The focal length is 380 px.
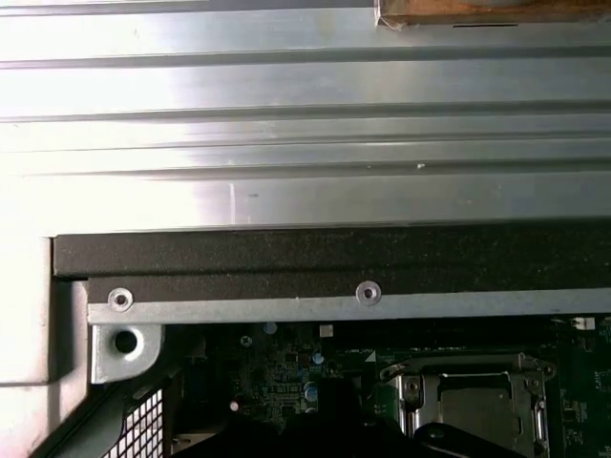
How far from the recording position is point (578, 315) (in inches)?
3.08

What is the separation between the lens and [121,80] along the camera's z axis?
0.838 feet

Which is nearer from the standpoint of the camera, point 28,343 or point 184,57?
point 28,343

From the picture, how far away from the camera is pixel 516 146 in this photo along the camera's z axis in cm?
25.5

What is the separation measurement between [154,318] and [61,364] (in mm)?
22

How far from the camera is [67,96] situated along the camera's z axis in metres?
0.255

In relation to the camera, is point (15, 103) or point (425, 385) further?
point (15, 103)

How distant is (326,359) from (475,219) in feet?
0.448

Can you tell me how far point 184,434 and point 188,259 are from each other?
6.05 inches

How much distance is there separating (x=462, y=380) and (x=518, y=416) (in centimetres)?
3.7

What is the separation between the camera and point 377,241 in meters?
0.075

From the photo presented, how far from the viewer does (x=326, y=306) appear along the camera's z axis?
7.6 centimetres

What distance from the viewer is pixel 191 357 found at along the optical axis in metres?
0.214

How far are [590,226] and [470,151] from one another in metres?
0.196

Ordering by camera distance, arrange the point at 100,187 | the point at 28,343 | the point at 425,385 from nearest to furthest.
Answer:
the point at 28,343
the point at 425,385
the point at 100,187

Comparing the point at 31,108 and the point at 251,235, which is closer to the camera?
the point at 251,235

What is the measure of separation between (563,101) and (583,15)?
0.058 m

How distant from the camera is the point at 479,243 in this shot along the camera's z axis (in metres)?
0.075

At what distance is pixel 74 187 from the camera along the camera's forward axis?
25.2cm

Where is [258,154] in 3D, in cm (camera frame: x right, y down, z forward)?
(-3.2, -5.4, 25.4)

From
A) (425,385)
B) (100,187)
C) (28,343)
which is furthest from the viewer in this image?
(100,187)

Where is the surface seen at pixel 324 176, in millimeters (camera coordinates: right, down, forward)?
(12, -38, 254)

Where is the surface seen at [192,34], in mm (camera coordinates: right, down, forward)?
(-78, -137, 257)
